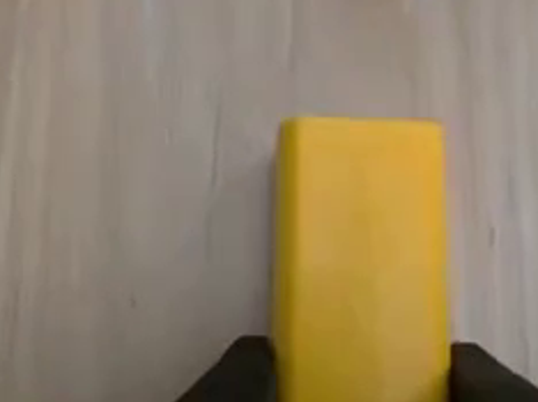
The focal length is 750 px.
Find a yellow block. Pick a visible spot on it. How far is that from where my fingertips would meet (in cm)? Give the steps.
Where the fingertips would meet: at (351, 369), depth ≈ 10.9 cm
Yellow block: at (359, 283), depth ≈ 9.3 cm
Ahead = object depth - fingertip depth = 9.3 - 10.9 = -1.6 cm
Right of the fingertips ≈ -0.1 cm
Down from the fingertips ≈ -1.3 cm
Distance = sqrt(ahead^2 + right^2 + down^2) = sqrt((-1.6)^2 + (-0.1)^2 + (-1.3)^2) = 2.1 cm
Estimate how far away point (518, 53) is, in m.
0.114
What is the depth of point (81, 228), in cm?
10.8
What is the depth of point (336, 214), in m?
0.094
